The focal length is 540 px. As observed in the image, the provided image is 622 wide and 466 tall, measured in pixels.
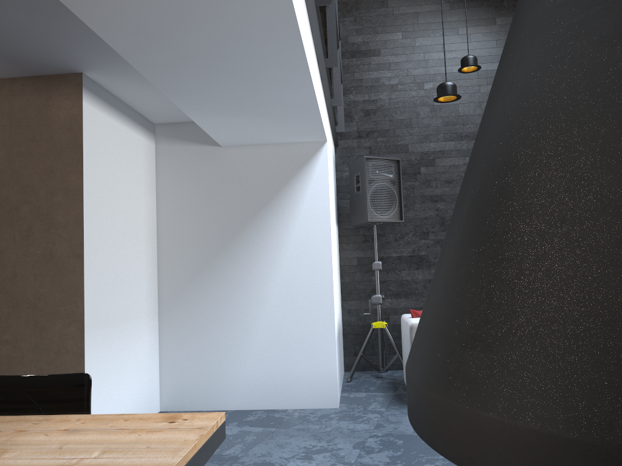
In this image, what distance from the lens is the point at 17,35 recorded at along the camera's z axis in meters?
2.96

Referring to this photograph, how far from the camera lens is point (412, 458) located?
320 cm

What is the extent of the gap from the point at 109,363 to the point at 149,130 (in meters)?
2.01

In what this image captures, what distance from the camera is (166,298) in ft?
15.2

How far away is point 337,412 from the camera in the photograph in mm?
4297

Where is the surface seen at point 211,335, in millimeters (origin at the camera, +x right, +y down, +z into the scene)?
(-843, 879, 4575)

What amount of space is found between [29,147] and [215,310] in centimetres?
193

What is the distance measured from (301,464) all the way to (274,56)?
232 cm

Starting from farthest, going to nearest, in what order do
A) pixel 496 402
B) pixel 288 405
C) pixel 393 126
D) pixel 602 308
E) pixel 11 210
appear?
pixel 393 126
pixel 288 405
pixel 11 210
pixel 496 402
pixel 602 308

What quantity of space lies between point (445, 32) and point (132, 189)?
408 centimetres

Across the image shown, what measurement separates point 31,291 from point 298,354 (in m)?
2.09

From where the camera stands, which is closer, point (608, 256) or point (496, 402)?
point (608, 256)

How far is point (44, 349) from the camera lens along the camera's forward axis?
3405mm

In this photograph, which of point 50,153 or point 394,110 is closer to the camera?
point 50,153

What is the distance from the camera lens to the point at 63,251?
344cm

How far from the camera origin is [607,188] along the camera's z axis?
0.65m

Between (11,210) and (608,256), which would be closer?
(608,256)

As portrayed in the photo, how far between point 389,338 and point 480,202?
190 inches

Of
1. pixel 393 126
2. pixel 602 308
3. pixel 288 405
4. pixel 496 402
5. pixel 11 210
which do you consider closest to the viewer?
pixel 602 308

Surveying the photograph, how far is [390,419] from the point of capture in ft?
13.3

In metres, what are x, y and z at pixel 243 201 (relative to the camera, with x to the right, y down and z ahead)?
(-0.58, -0.26, 4.64)

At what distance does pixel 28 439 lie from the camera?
1395mm

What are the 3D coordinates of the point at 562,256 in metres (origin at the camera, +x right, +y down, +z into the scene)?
(0.31, 0.03, 0.67)
